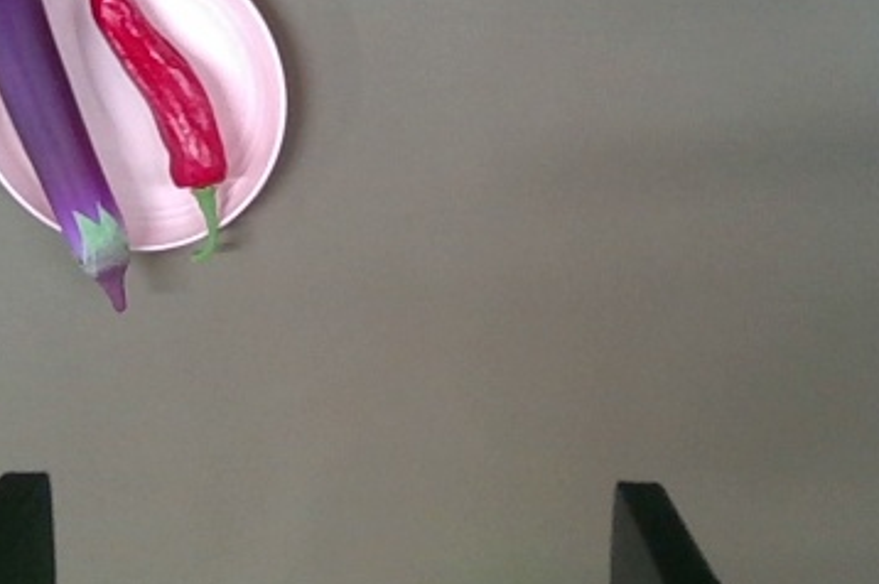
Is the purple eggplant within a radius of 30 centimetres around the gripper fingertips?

No

